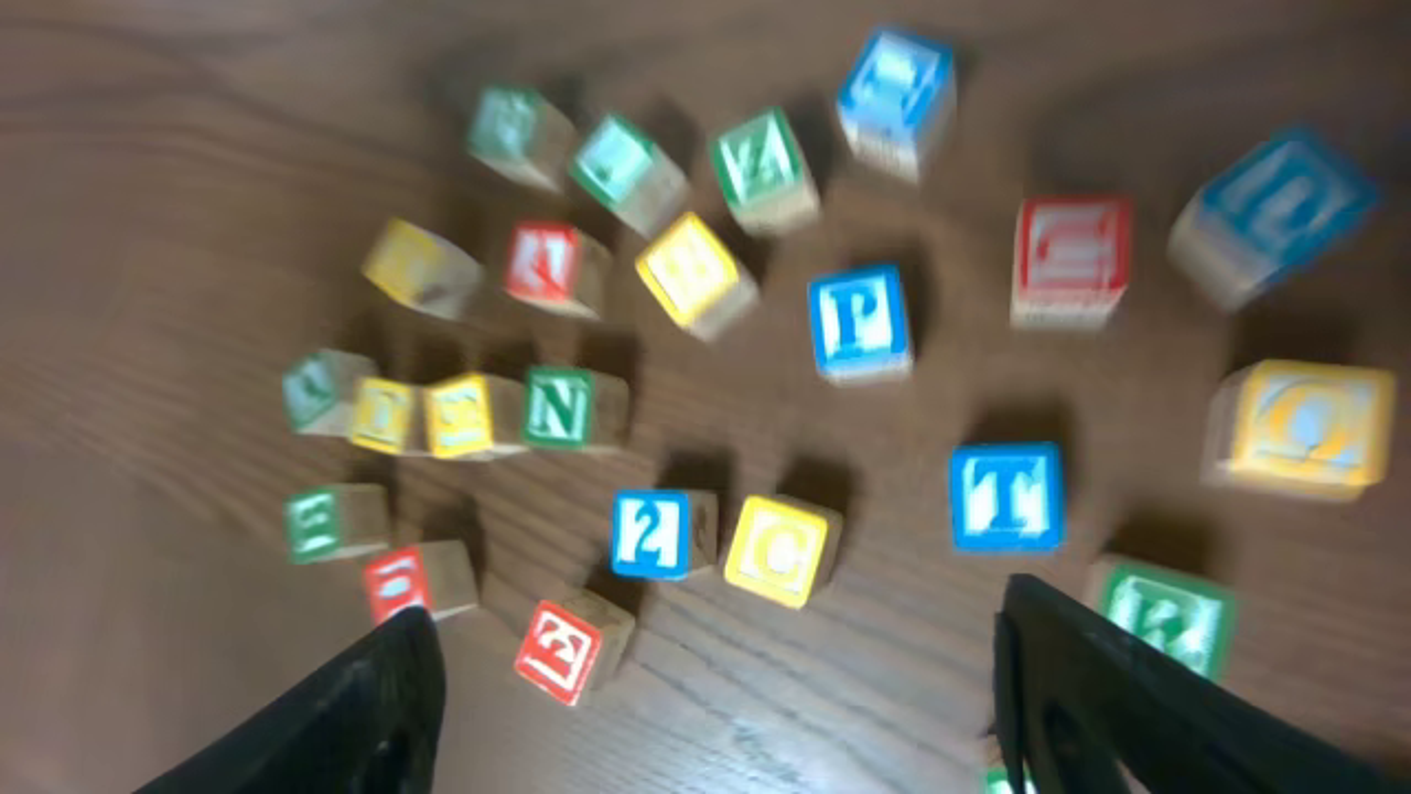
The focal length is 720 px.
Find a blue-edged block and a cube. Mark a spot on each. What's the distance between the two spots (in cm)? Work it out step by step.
Blue-edged block: pixel (1006, 475), depth ≈ 21.5 cm
Cube: pixel (1282, 208), depth ≈ 19.7 cm
Gap in the image plane ≈ 10.3 cm
Depth gap = 21.5 - 19.7 = 1.8 cm
Total distance = √(gap in the image plane² + depth gap²) = √(10.3² + 1.8²) = 10.5 cm
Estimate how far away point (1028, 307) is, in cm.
23.5
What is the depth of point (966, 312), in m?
0.253
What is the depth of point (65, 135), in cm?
48.7
